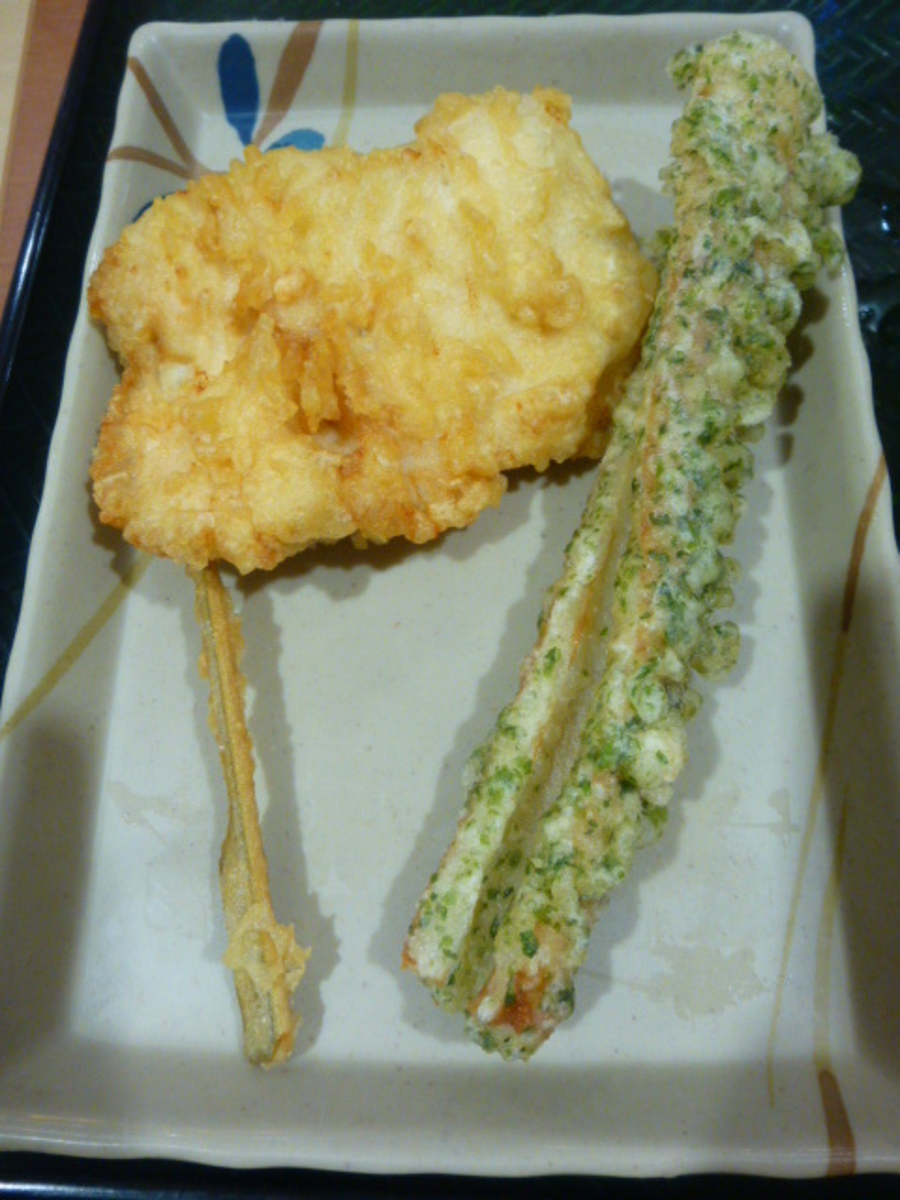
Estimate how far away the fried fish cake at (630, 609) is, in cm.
14.6
